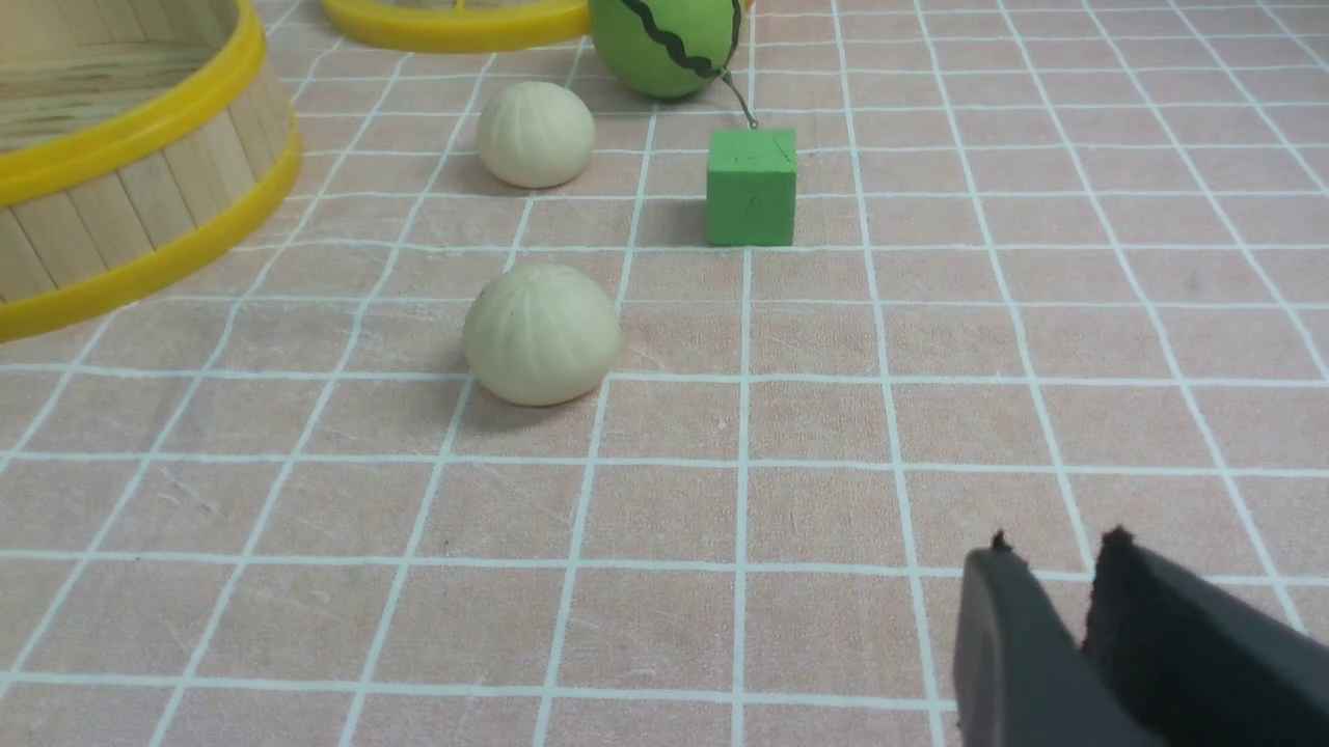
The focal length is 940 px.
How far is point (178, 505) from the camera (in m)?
0.307
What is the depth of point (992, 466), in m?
0.301
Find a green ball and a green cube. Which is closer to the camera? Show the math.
Green ball: pixel (667, 39), depth ≈ 45.0 cm
Green cube: pixel (754, 154), depth ≈ 38.6 cm
Comparison: 38.6 < 45.0
Closer to the camera: green cube
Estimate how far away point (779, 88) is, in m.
0.506
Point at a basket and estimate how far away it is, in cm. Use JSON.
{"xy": [150, 138], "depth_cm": 36.7}
